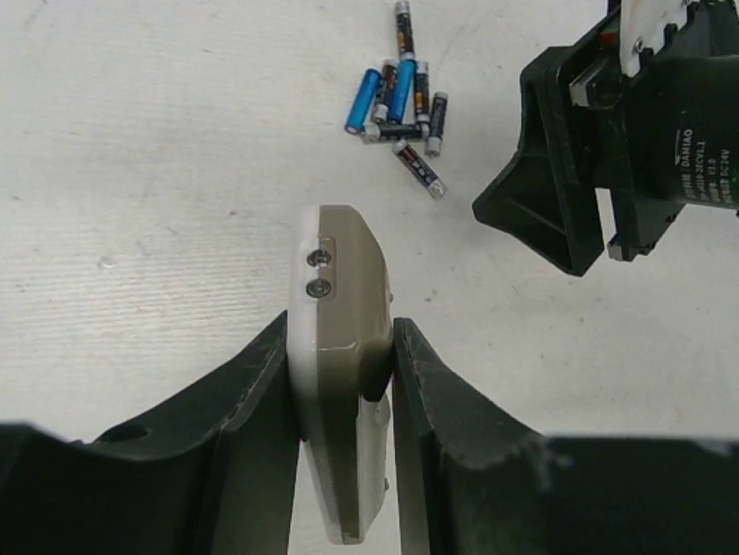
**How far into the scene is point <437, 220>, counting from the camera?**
35.7 centimetres.

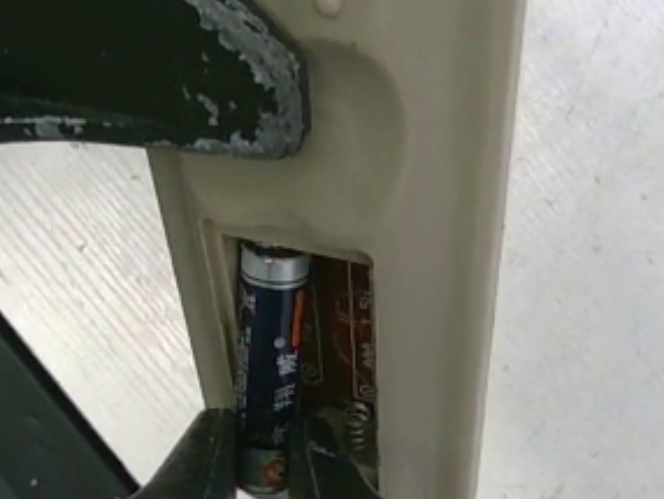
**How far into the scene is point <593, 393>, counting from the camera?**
34.8 centimetres.

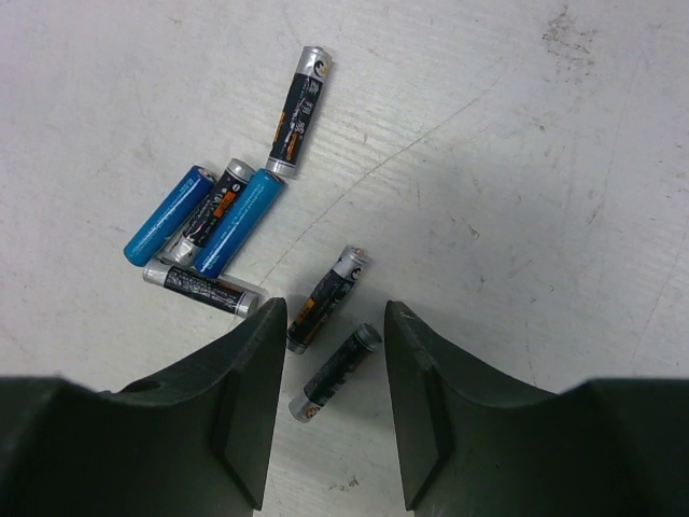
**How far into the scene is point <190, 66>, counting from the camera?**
15.0 centimetres.

